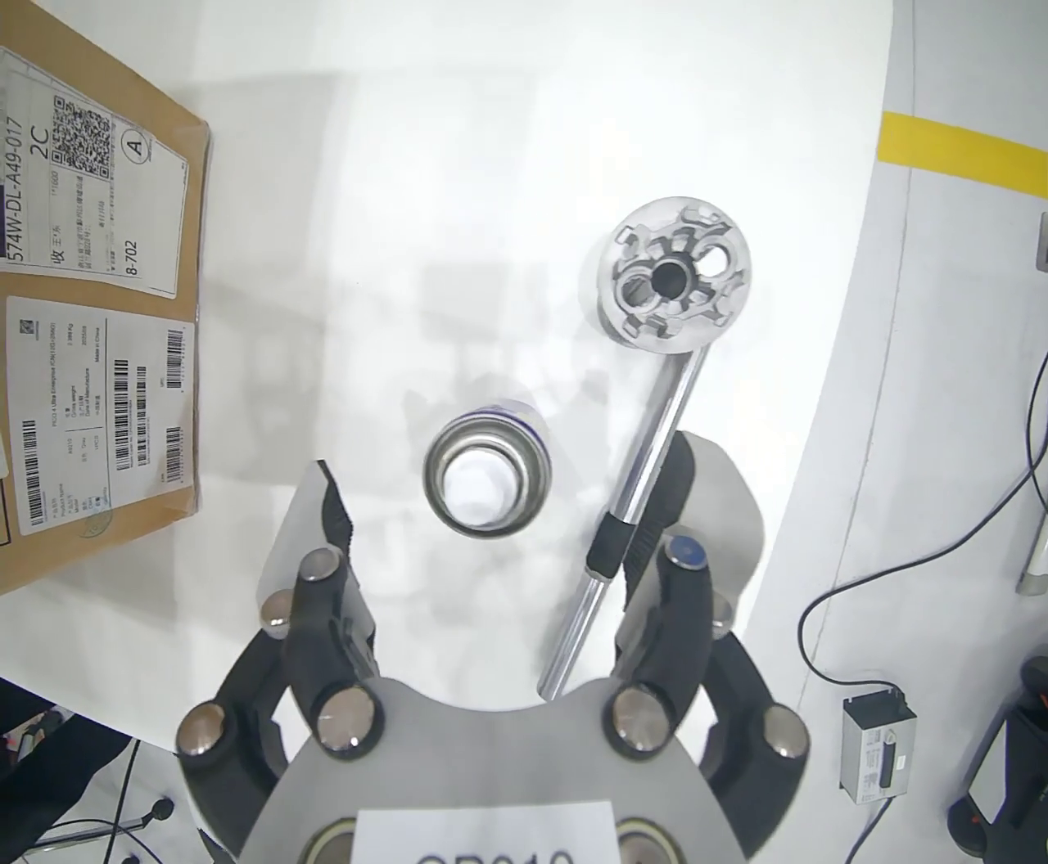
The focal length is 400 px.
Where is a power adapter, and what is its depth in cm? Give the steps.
Pixel: (878, 739)
Edge pixels: (841, 744), (912, 747)
Span in the image = √((912 − 841)² + (747 − 744)²) = 71 px
Physical span ≈ 14.0 cm
Distance = focal length × physical span ÷ span in the image = 400 × 14.0 ÷ 71 = 78.9 cm
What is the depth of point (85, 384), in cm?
18.3
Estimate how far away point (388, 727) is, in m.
0.062
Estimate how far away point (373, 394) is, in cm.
23.6
